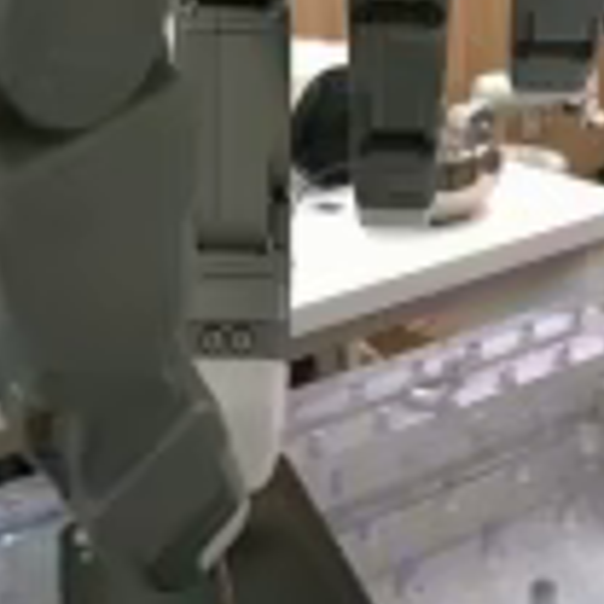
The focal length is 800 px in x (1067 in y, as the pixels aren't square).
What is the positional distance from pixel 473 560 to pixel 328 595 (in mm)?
42

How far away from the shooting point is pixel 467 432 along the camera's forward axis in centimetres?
26.0

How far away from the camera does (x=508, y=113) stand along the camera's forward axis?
2.73m

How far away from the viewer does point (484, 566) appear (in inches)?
7.88

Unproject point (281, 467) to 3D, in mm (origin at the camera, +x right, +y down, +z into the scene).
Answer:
(-6, 38, 241)

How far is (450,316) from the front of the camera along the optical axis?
0.66 metres

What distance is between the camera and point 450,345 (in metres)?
0.32

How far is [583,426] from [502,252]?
41.3 centimetres

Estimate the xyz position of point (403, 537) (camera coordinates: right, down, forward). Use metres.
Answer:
(0.028, 0.049, 0.217)

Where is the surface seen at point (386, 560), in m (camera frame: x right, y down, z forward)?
(0.023, 0.052, 0.210)

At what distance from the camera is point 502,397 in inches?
10.87

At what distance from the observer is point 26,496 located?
0.28m

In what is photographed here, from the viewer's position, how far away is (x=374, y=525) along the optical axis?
0.23 meters

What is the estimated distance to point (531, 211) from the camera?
2.312 feet
